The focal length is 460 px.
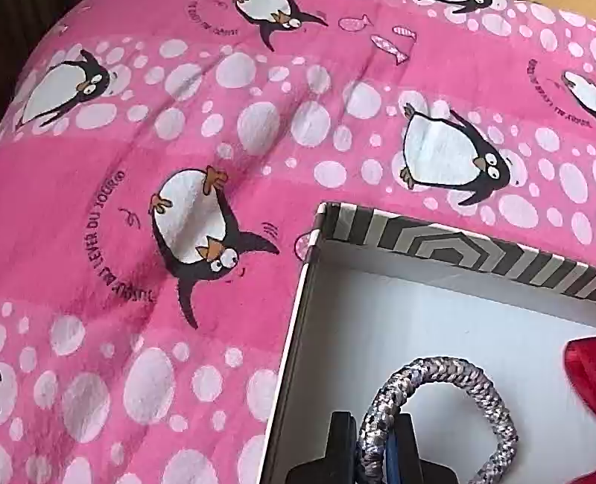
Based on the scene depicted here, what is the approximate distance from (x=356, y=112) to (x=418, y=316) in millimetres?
99

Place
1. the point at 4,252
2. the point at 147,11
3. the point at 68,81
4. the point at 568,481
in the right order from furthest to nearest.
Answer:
the point at 147,11
the point at 68,81
the point at 4,252
the point at 568,481

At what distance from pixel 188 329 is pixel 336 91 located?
0.412 ft

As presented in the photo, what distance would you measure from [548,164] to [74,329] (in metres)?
0.215

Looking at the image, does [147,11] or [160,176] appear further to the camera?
[147,11]

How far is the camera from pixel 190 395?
138 mm

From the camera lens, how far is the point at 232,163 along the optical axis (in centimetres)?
18.0

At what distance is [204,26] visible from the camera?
0.219 meters

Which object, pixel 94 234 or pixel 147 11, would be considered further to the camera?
pixel 147 11

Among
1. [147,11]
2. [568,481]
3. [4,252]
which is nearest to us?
[568,481]

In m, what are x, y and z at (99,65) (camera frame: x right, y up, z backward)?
(-0.098, 0.088, -0.199)

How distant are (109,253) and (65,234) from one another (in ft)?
0.070

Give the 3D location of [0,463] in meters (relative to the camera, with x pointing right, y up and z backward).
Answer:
(-0.101, -0.065, -0.114)

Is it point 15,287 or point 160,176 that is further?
point 160,176

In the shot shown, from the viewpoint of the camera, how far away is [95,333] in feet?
0.468

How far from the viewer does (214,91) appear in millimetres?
194

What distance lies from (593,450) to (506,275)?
0.250 feet

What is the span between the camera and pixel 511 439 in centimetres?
12.9

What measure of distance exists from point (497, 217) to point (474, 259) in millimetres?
48

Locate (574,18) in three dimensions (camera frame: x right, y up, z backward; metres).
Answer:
(0.174, 0.160, -0.243)

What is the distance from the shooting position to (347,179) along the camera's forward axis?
0.189 meters

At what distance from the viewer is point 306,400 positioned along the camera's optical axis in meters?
0.135

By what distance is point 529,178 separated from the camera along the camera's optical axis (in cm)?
19.4
